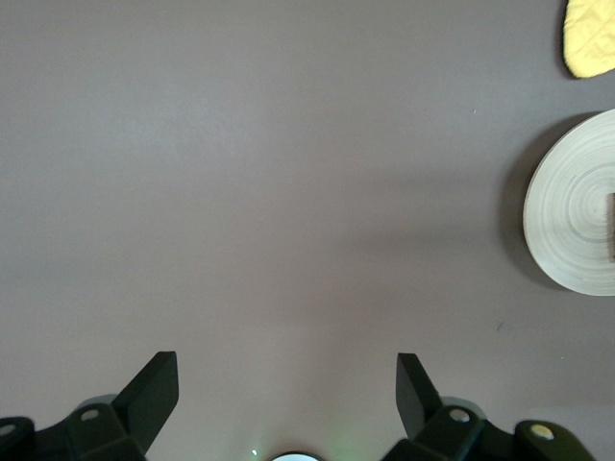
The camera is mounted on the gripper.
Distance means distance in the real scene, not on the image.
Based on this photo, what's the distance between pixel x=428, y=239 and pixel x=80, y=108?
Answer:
The distance is about 59.1 cm.
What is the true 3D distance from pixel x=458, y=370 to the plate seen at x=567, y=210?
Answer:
roughly 33.3 cm
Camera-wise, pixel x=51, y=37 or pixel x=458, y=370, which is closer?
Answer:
Pixel x=51, y=37 is closer.
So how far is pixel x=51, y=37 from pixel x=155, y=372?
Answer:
It comes to 63.0 cm.
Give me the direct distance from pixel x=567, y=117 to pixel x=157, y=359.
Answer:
That's roughly 68.5 cm.
